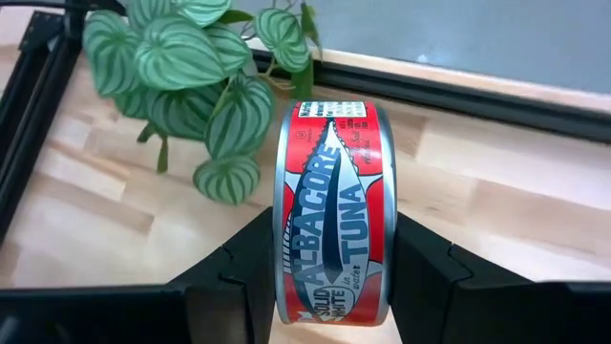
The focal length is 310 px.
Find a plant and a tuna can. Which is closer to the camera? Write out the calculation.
Plant: at (173, 63), depth: about 21.0 cm
Tuna can: at (336, 175), depth: about 8.5 cm
Comparison: 8.5 < 21.0
Closer: tuna can
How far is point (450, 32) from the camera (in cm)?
30.1
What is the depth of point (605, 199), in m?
0.243
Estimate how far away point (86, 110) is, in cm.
40.0
